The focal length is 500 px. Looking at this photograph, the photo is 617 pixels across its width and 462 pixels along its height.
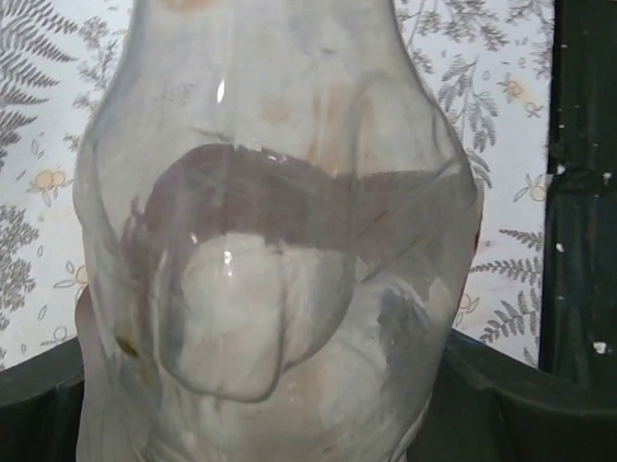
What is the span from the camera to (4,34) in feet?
0.969

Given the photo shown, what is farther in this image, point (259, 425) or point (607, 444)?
point (259, 425)

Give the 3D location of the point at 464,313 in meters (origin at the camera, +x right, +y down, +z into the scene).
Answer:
(0.077, 0.041, 0.249)

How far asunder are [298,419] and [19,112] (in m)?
0.279

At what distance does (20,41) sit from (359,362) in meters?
0.312

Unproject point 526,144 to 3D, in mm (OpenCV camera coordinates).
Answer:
(119, -47, 278)

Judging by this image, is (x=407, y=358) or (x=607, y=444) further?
(x=407, y=358)

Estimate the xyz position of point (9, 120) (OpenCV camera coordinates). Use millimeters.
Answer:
(-173, -64, 278)

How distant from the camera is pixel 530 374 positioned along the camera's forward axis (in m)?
0.084

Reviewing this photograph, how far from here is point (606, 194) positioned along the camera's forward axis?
10.74 inches

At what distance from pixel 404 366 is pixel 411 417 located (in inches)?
0.50

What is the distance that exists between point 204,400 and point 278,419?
1.2 cm

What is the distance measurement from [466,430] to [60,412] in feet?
0.211

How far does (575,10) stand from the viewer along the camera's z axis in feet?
1.015

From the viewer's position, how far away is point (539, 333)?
247 millimetres

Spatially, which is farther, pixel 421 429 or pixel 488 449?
pixel 421 429

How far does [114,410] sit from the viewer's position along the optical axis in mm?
85

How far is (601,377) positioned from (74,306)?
0.263 meters

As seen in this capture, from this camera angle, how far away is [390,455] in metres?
0.093

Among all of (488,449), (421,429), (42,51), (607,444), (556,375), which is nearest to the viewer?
(607,444)

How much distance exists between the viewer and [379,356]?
8.6 centimetres

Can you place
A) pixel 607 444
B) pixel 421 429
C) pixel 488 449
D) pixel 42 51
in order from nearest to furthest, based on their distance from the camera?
pixel 607 444 → pixel 488 449 → pixel 421 429 → pixel 42 51

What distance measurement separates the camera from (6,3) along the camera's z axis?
0.993 feet
